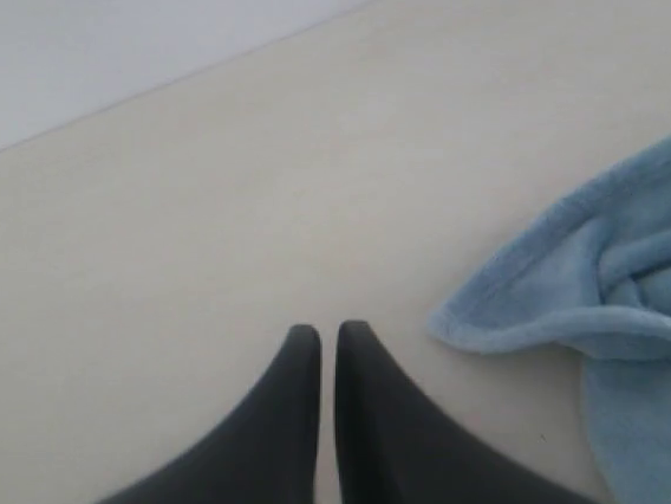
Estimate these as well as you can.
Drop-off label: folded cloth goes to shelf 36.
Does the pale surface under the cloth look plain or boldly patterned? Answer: It looks plain, with no bold pattern.
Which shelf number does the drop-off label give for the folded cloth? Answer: Shelf 36
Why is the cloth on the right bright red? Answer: It isn't red; it's blue.
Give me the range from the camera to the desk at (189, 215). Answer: 565mm
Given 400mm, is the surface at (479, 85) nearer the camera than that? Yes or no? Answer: no
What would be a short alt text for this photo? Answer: Gripper above a table with a cloth
